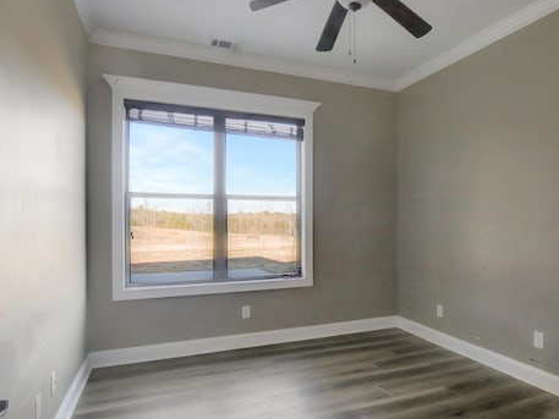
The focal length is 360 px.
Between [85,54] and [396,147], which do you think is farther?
[396,147]

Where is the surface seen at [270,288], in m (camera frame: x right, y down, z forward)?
(-0.07, 0.82, 3.78)

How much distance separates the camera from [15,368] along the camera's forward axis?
166 cm

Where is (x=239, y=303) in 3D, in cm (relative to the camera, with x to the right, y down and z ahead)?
(-39, 94, 368)

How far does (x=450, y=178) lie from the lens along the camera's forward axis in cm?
349

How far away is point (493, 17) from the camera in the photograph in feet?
9.30

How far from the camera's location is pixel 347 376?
2.92 m

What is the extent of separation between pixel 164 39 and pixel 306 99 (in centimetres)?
147

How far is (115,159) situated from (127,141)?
24 cm

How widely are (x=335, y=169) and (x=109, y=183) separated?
2.23 m

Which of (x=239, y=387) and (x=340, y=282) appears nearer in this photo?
(x=239, y=387)

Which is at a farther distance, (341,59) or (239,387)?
(341,59)

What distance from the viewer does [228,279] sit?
373cm

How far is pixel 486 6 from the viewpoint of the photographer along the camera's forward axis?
2693 millimetres

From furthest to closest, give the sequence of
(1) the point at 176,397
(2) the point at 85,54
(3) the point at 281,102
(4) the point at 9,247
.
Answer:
(3) the point at 281,102 > (2) the point at 85,54 > (1) the point at 176,397 > (4) the point at 9,247

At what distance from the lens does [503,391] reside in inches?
101

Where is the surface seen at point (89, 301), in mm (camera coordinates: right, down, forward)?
(-1606, 785, 3284)

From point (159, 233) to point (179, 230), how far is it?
0.18m

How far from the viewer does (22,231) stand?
5.78ft

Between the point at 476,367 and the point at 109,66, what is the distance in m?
4.16

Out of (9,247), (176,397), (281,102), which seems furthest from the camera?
(281,102)

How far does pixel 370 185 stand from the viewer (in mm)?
4150

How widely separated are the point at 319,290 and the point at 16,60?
124 inches
